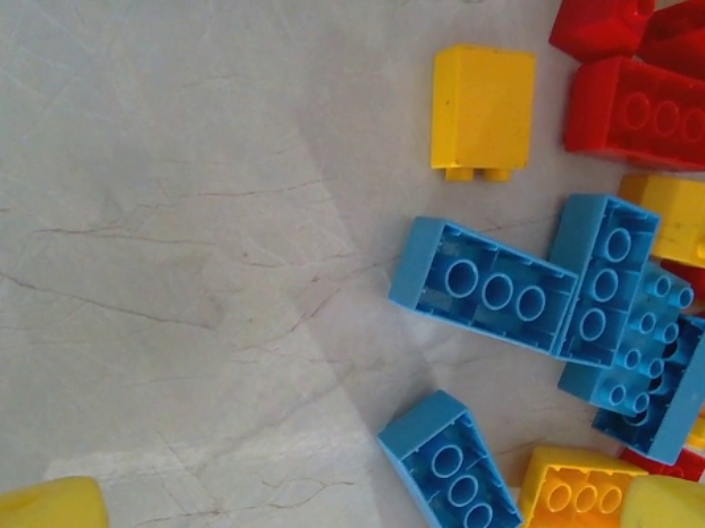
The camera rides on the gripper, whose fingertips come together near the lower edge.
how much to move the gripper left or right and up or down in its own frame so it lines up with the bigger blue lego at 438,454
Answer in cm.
right 2.9 / down 6.3
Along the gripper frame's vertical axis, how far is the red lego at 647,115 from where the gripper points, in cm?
up 5.3
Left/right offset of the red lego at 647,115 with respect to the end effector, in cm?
right 10.6
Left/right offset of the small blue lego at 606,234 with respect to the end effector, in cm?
right 9.3
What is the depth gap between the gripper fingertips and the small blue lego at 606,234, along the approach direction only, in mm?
120
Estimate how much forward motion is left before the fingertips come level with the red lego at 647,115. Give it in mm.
133
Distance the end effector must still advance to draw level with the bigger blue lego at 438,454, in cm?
8.4
